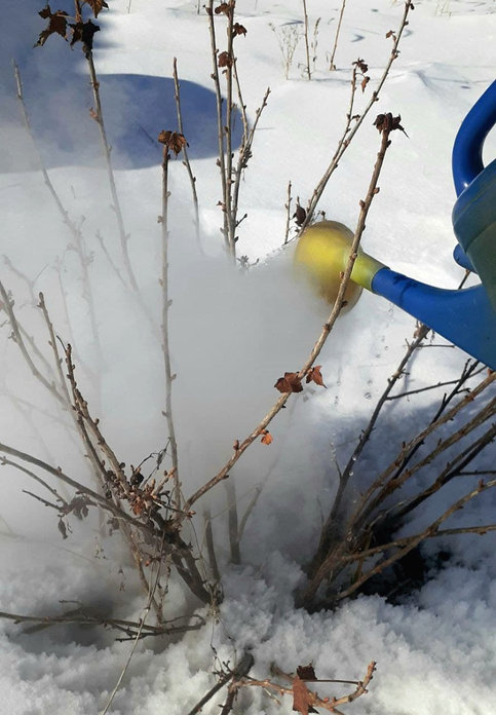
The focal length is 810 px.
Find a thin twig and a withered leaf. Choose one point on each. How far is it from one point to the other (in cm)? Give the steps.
Thin twig: at (166, 326), depth ≈ 85.4 cm
Withered leaf: at (52, 25), depth ≈ 81.2 cm
Difference in the image plane ≈ 32.0 cm
Depth difference = 85.4 - 81.2 = 4.2 cm
Straight-line distance = sqrt(difference in the image plane^2 + depth difference^2) = sqrt(32.0^2 + 4.2^2) = 32.3 cm
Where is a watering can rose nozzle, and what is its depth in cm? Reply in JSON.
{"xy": [333, 261], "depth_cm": 91.2}
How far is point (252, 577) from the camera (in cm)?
106.6
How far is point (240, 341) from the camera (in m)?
1.254
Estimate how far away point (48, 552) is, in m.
1.094
